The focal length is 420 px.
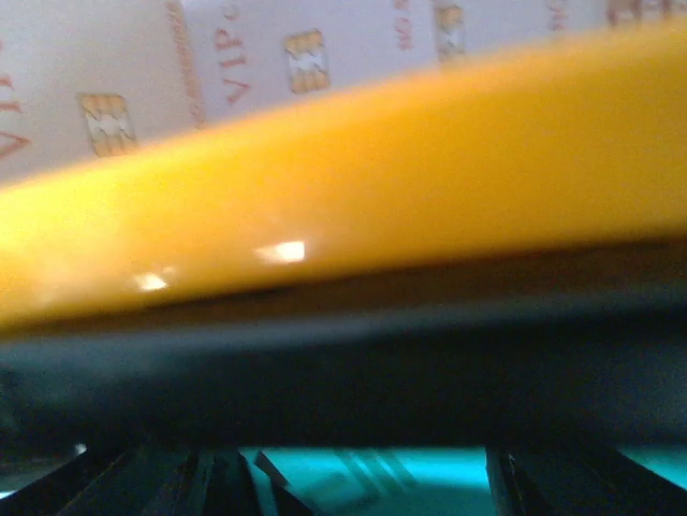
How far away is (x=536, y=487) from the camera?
0.073m

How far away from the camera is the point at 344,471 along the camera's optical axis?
0.117 meters

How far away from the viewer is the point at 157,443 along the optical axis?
0.067m

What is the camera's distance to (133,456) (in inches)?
2.58

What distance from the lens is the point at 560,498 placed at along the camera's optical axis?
2.57 inches

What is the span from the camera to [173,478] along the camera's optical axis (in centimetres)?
8.0

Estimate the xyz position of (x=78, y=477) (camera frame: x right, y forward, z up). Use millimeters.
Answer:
(-37, 57, -30)

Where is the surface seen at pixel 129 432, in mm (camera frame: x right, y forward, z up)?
(-34, 66, -27)

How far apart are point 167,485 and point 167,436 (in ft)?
0.068

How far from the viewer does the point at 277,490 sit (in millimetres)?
126

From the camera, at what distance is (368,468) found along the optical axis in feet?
0.375

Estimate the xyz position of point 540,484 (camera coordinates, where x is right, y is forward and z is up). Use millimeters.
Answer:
(34, 72, -39)

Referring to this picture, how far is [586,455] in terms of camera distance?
0.060 meters
